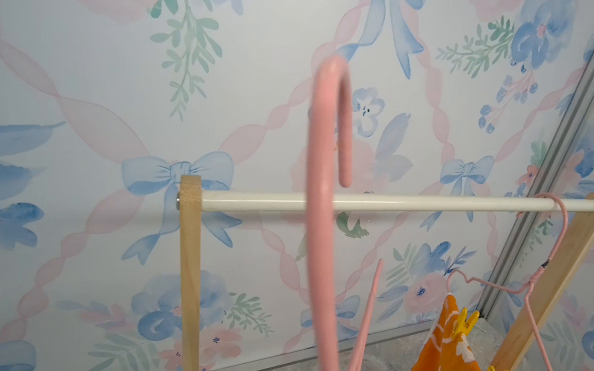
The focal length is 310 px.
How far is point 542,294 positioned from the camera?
0.360 m

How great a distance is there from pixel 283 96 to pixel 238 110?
6.6 cm

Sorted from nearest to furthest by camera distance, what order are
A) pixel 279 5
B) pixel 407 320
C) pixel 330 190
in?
1. pixel 330 190
2. pixel 279 5
3. pixel 407 320

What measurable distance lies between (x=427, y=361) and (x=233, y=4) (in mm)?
560

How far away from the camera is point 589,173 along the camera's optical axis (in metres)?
0.629

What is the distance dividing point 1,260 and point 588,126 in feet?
3.447

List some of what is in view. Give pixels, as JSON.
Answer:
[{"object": "rounded pink wire hanger", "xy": [322, 216]}]

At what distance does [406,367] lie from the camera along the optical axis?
2.058ft

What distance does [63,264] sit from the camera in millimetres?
447

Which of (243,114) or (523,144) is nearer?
(243,114)

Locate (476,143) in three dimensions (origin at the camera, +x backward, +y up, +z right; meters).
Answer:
(-0.614, 0.078, 0.367)

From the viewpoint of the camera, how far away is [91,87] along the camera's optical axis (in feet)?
1.279

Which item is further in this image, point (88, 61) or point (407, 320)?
point (407, 320)

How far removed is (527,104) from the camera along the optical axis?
0.617m

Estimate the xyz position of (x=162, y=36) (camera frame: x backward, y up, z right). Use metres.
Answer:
(-0.395, 0.161, -0.155)

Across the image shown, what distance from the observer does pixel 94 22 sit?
1.216ft

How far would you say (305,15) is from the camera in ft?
1.427

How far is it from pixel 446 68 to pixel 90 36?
50.6cm
